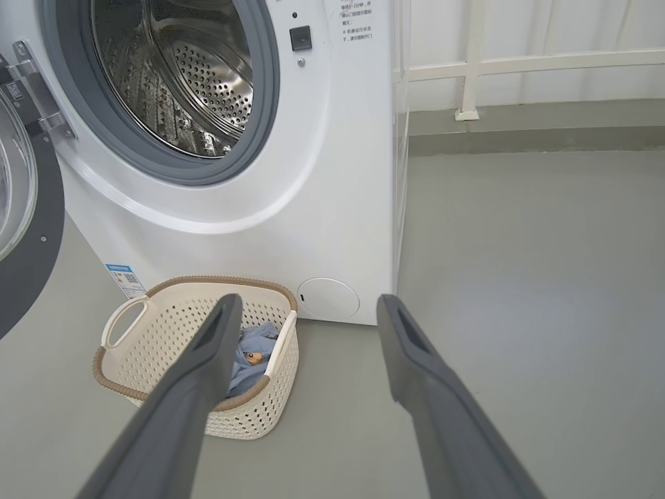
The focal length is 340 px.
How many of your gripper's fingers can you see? Two fingers.
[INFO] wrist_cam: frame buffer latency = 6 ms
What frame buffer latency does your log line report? 6 ms
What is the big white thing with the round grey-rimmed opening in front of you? It is a front-loading washing machine.
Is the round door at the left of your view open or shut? The round door is open.
Seen from the camera, which is farther off, the basket near 167,333 or the point at 81,85? Ranking the basket near 167,333 and the point at 81,85 by depth, the farther comes out as the basket near 167,333.
Depth estimate for the white rail near 547,62, please. The white rail near 547,62 sits 1005 mm from the camera.
camera to the point at 219,188 distance pls From the lens, the point at 219,188 is about 493 mm away.
